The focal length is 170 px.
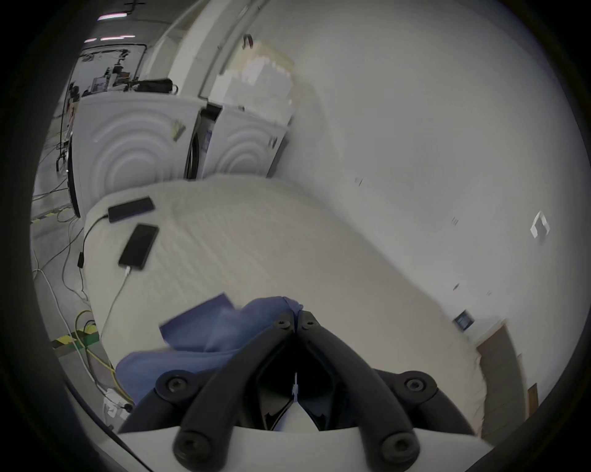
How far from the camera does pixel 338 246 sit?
0.821 metres

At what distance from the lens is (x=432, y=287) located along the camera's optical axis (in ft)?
2.936

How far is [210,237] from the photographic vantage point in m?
0.486

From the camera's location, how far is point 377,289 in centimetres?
70.4

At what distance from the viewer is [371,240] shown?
1084 millimetres

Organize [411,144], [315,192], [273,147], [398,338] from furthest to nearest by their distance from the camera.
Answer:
[315,192], [273,147], [411,144], [398,338]

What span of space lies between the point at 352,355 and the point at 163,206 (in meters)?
0.644

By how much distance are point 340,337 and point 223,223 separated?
1.682 ft

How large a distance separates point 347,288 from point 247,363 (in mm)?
606

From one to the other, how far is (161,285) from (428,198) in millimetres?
1253

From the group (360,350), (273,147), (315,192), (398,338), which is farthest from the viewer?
(315,192)

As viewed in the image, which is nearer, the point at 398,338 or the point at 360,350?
the point at 360,350

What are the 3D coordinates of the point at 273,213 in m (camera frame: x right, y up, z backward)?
(-0.099, 0.102, -0.766)

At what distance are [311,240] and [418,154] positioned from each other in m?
0.836

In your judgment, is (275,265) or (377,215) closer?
(275,265)

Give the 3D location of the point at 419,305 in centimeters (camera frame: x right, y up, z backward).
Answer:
(71.0, -39.8, -78.9)

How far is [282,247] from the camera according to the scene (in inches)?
24.17

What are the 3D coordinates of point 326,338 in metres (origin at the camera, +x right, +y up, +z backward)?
(0.015, -0.049, -0.074)

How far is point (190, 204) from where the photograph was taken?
548 millimetres

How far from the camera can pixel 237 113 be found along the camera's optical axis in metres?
0.691

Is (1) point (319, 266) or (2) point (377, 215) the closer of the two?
(1) point (319, 266)

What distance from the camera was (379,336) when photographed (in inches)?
18.94

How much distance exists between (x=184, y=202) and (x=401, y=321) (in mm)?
982
